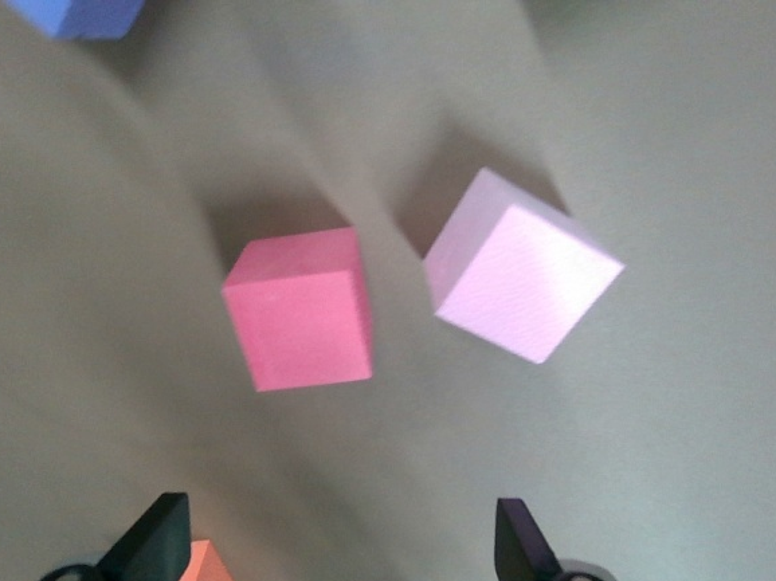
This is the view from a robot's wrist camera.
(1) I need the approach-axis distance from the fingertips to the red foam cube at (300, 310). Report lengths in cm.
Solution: 8.5 centimetres
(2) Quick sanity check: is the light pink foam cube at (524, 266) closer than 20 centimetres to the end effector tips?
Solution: Yep
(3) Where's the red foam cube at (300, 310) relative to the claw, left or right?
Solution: Left
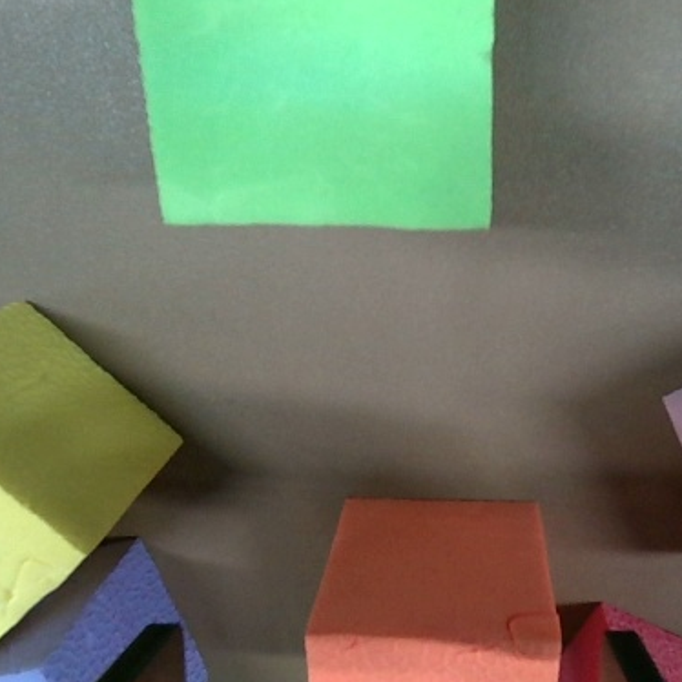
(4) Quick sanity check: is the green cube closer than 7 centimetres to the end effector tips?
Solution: Nope
